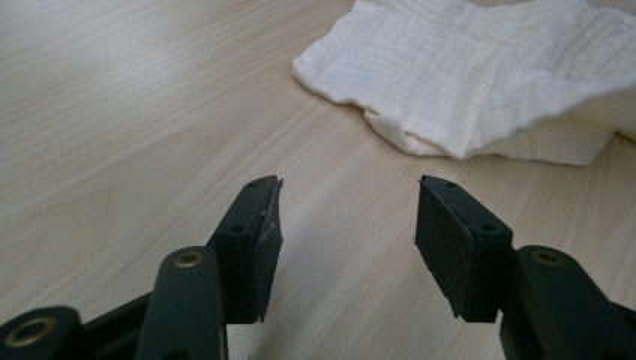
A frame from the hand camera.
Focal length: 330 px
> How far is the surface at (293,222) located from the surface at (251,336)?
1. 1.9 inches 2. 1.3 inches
1
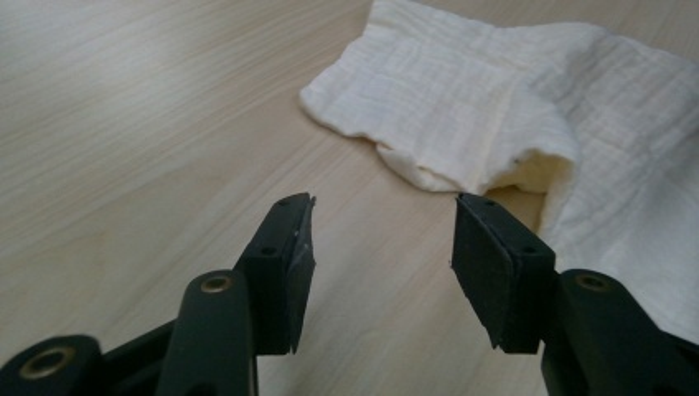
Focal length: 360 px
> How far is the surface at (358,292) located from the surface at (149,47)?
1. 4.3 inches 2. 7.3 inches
2
